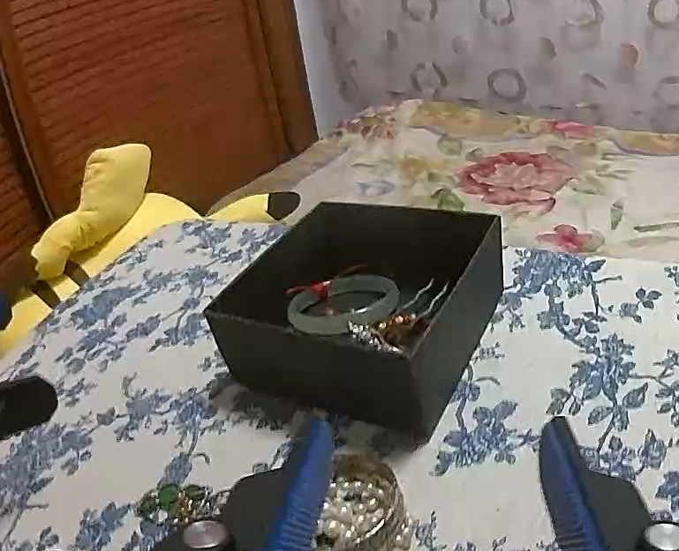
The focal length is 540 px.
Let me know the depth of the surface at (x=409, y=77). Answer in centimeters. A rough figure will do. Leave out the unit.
221
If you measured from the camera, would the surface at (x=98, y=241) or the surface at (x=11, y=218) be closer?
surface at (x=98, y=241)
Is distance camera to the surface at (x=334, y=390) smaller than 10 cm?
no
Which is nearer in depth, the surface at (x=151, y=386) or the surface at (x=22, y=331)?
surface at (x=151, y=386)
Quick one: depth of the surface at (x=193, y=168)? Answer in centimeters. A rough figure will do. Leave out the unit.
124
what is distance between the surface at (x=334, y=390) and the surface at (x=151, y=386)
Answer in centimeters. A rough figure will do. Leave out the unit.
14
